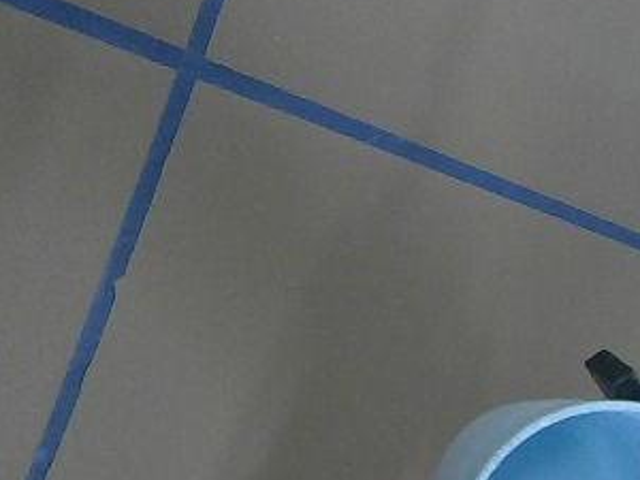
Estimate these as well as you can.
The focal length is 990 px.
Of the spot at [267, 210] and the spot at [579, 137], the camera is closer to the spot at [267, 210].
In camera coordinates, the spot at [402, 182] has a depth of 0.519 meters.
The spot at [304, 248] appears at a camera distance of 0.499 meters.
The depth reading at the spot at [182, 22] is 0.434 meters.
